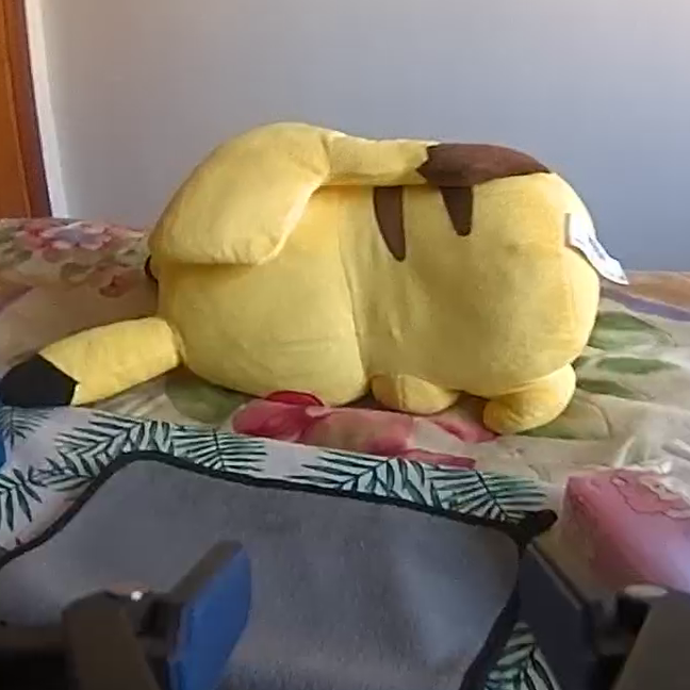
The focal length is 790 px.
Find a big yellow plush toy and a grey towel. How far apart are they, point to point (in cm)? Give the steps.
Big yellow plush toy: at (330, 266), depth ~ 63.9 cm
Grey towel: at (383, 607), depth ~ 42.0 cm
Difference in the image plane ~ 21.9 cm
Depth difference = 63.9 - 42.0 = 21.9 cm
Distance = sqrt(difference in the image plane**2 + depth difference**2) = sqrt(21.9**2 + 21.9**2) = 31.0 cm
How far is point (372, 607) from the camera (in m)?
0.421
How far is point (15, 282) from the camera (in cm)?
86.4
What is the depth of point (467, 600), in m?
0.426
